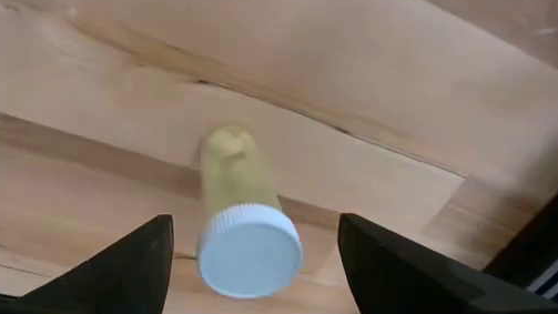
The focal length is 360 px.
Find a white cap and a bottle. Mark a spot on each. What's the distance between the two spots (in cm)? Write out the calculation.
White cap: pixel (251, 252), depth ≈ 8.7 cm
Bottle: pixel (236, 189), depth ≈ 10.0 cm
Gap in the image plane ≈ 1.5 cm
Depth gap = 10.0 - 8.7 = 1.3 cm
Total distance = sqrt(gap in the image plane^2 + depth gap^2) = sqrt(1.5^2 + 1.3^2) = 2.0 cm
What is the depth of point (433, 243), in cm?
17.8
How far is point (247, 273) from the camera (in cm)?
9.0
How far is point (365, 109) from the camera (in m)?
0.14
